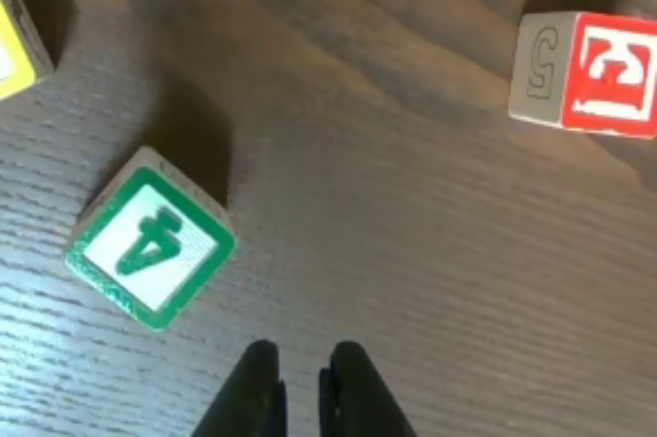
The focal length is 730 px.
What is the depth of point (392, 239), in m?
0.213
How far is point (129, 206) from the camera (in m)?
0.167
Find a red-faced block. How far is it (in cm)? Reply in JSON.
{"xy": [595, 57], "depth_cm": 18.5}
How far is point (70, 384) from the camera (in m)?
0.200
